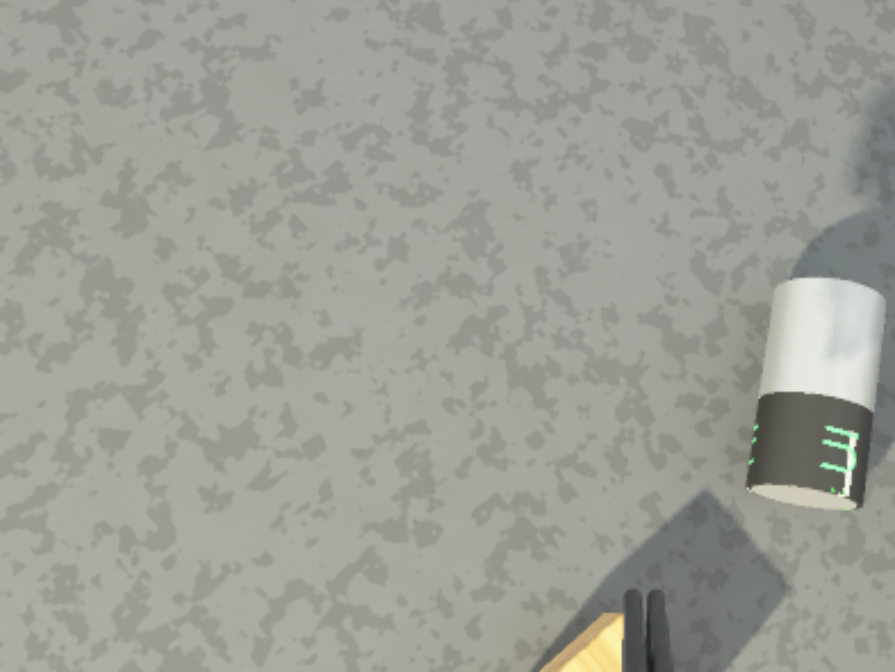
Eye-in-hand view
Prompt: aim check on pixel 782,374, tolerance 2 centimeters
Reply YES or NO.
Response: NO

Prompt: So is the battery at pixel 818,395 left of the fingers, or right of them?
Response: right

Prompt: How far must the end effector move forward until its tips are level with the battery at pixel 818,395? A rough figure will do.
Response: about 11 centimeters

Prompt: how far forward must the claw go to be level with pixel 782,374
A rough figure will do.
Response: about 11 centimeters

